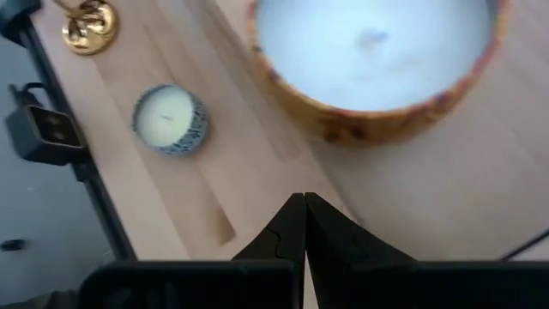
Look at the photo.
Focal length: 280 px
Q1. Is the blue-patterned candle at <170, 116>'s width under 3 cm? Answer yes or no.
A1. No

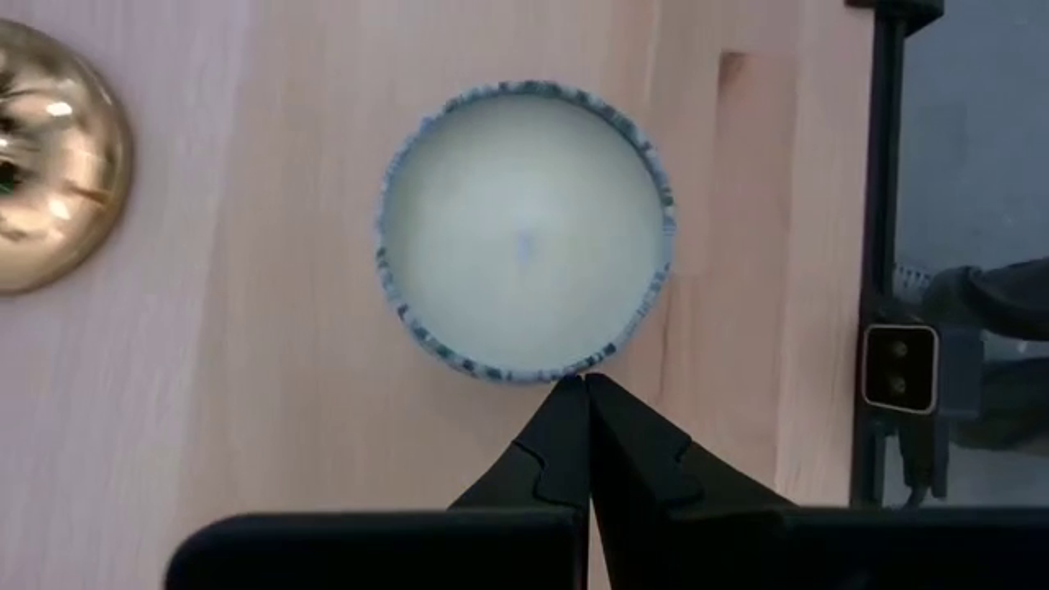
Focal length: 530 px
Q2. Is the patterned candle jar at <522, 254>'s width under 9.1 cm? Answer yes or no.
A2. Yes

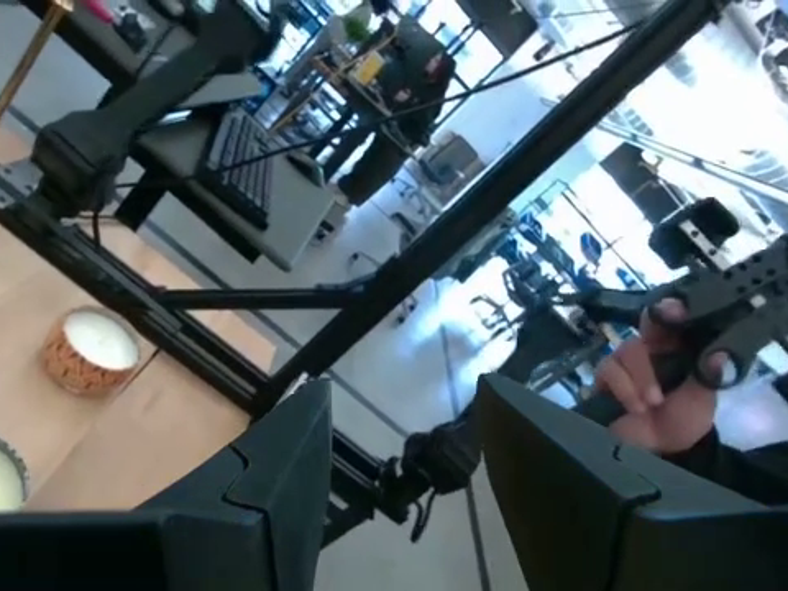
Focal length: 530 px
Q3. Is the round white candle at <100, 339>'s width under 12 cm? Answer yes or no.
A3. Yes

